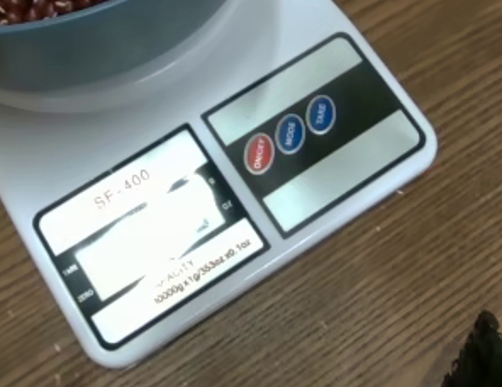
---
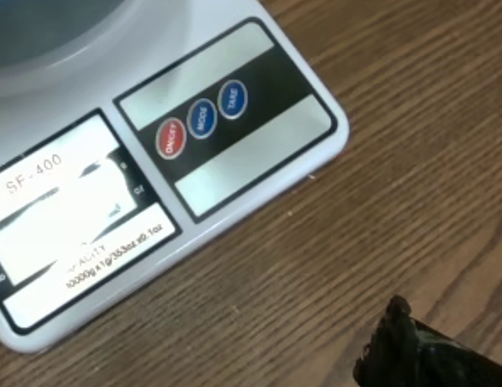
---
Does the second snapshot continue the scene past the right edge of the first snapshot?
yes

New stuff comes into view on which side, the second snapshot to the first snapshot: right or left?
left

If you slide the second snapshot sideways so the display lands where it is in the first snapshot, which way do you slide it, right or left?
right

